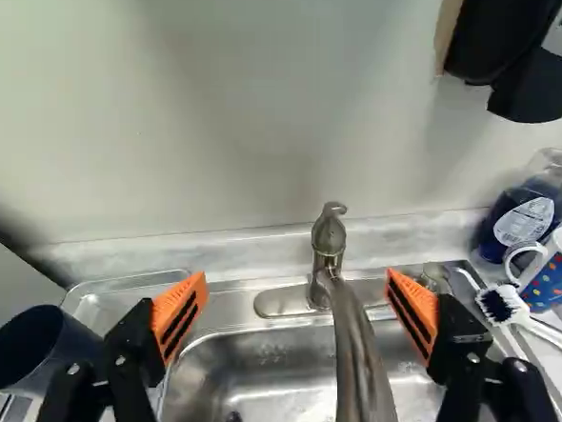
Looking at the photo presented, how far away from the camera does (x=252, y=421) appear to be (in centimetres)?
44.5

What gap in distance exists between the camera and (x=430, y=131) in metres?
0.33

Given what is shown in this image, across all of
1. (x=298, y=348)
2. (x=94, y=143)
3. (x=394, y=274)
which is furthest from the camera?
(x=298, y=348)

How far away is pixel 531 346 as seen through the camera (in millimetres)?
324

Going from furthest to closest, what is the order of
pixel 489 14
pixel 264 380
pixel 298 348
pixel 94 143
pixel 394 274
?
1. pixel 264 380
2. pixel 298 348
3. pixel 94 143
4. pixel 489 14
5. pixel 394 274

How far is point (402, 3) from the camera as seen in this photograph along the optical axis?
0.23 meters

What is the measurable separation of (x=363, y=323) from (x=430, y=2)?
32.8cm

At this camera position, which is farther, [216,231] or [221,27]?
[216,231]

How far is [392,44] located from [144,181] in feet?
1.25

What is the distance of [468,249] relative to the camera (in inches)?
18.05

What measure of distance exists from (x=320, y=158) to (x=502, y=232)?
1.164 feet

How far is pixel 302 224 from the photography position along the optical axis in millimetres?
439

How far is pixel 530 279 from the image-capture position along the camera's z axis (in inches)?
13.53

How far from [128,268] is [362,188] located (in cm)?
47.0

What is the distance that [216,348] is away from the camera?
40.3 cm

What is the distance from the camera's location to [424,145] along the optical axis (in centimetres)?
34.1

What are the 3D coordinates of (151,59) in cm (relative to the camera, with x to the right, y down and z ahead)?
(-13.9, -16.4, 26.4)

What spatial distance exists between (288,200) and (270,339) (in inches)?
10.01

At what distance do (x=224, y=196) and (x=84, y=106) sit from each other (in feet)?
0.66

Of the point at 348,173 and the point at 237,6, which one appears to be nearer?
the point at 237,6

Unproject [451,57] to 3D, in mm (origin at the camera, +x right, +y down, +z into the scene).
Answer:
(200, -179, 260)

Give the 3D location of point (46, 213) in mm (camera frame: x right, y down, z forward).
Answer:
(-395, 6, 403)

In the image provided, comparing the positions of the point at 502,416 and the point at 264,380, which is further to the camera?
the point at 264,380
